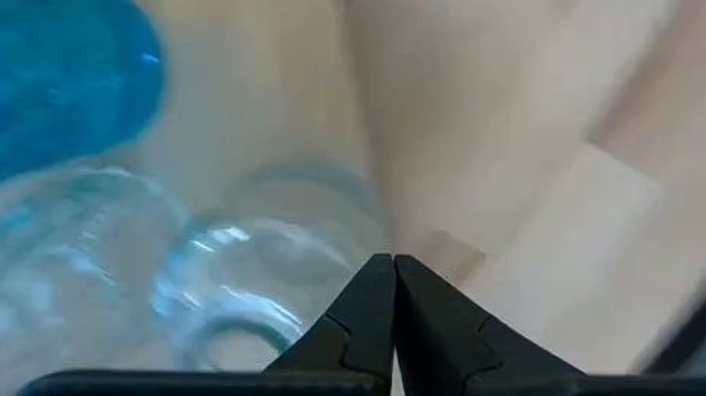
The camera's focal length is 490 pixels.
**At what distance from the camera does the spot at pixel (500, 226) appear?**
0.24 metres

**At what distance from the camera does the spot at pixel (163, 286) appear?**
0.21 metres

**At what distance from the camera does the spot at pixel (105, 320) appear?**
0.21 metres

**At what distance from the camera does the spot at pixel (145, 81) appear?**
0.17 metres

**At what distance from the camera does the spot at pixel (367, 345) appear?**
0.06 metres

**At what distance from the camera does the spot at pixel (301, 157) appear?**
0.19 metres

